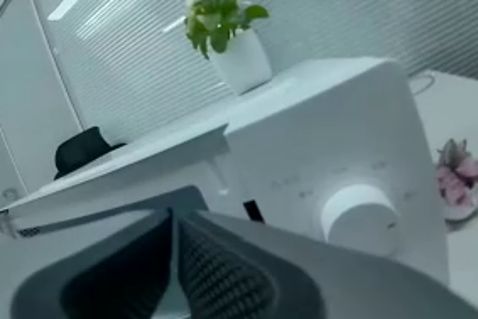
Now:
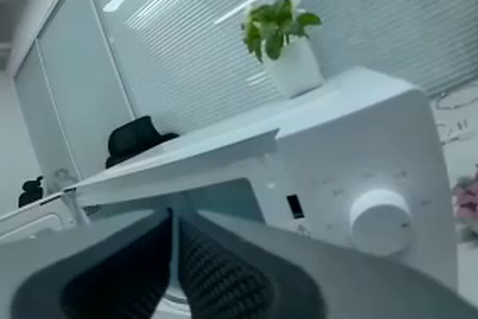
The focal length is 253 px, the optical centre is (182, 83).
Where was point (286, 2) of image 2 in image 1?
out of view
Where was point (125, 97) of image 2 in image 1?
[72, 108]
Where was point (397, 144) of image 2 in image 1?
[372, 129]
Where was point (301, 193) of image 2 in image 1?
[260, 198]
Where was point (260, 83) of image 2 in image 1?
[210, 89]
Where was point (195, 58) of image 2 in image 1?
[142, 65]
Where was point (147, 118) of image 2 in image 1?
[95, 130]
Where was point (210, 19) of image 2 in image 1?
[159, 27]
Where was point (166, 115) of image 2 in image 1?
[115, 125]
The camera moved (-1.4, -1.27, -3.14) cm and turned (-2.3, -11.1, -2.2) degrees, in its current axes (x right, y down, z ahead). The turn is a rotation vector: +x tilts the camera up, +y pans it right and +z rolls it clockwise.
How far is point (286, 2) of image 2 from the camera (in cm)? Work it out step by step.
Match in image 1: out of view, so can't triangulate
Depth by eye: about 30.9 cm
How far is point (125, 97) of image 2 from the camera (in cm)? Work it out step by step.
Match in image 1: (72, 108)
Lens distortion: too large to triangulate
Depth by eye: about 159.7 cm
